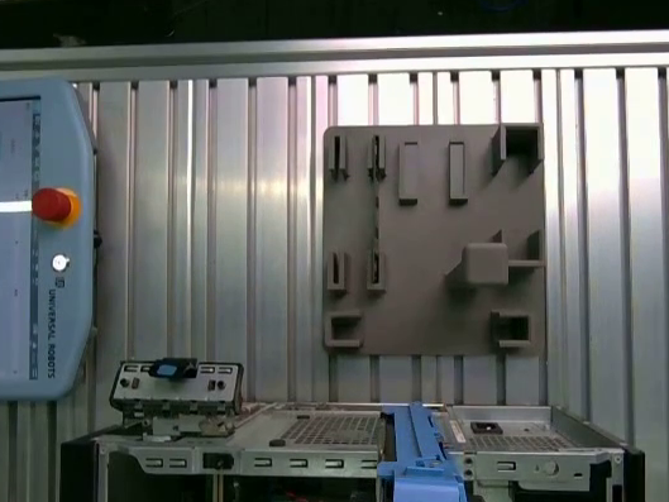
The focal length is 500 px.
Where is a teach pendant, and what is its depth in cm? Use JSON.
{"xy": [32, 238], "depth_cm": 45.2}
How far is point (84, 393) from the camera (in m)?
0.485
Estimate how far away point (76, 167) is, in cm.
44.8
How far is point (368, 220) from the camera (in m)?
0.472
